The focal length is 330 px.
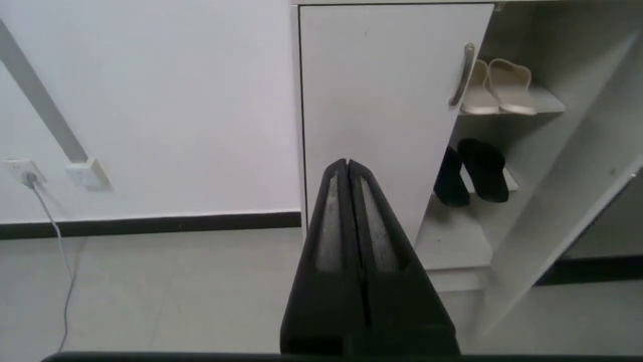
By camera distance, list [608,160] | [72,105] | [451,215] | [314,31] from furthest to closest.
[451,215] → [72,105] → [608,160] → [314,31]

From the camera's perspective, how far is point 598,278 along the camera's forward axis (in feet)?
2.772

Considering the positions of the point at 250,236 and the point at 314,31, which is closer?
the point at 314,31

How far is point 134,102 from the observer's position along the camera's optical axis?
66.5 centimetres

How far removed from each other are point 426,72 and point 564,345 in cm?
75.4

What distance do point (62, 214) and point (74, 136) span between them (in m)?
0.298

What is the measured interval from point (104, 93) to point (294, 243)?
562mm

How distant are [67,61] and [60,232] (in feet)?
1.771

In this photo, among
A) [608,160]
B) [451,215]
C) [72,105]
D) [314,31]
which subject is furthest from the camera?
[451,215]

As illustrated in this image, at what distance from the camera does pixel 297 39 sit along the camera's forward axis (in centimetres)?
34.8

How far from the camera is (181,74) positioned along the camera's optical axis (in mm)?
632

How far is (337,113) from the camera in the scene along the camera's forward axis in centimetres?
42.2

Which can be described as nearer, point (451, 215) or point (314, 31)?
point (314, 31)

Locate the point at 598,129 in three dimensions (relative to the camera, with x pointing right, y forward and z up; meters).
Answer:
(0.405, 0.477, 0.080)

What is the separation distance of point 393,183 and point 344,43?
24.6 cm

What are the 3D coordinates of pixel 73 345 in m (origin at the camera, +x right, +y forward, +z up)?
(-0.545, 0.722, -0.355)

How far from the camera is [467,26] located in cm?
36.4

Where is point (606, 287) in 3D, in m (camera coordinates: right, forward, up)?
(0.743, 0.851, -0.267)

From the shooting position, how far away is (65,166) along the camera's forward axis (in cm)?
74.5

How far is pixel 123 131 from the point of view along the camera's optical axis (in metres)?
0.709

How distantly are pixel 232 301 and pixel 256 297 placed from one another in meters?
0.059

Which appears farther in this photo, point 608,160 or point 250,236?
point 250,236

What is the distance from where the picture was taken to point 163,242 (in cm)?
91.2
